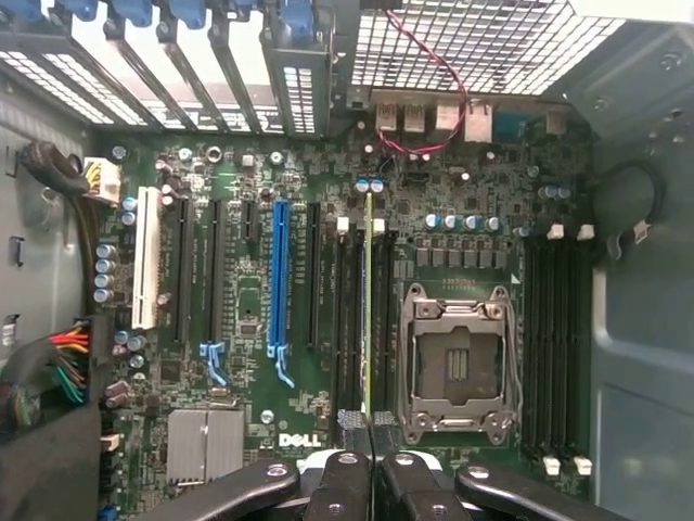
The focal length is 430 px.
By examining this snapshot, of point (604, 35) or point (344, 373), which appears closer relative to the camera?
point (604, 35)

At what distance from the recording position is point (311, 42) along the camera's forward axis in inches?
6.73

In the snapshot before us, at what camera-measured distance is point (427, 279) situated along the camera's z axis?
0.920ft

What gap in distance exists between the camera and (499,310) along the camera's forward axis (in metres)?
0.278

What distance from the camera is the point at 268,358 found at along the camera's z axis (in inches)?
10.75

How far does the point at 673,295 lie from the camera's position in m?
0.224

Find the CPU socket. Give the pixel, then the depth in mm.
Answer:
(455,363), 277 mm

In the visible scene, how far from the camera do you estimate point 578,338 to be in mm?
281

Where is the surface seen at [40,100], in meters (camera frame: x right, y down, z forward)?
(-0.160, -0.087, 0.222)

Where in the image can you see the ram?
(369, 304)

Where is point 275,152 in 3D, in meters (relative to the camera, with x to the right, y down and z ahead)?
(-0.046, -0.074, 0.279)

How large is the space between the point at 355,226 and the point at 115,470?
214 mm

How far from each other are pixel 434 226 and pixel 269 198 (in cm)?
10.8

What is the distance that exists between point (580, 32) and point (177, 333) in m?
0.264

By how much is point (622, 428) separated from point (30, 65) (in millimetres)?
367

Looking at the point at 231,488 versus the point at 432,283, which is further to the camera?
the point at 432,283

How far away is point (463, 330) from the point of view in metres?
0.277

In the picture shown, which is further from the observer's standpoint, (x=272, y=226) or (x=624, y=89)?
(x=272, y=226)

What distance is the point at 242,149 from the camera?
278 millimetres
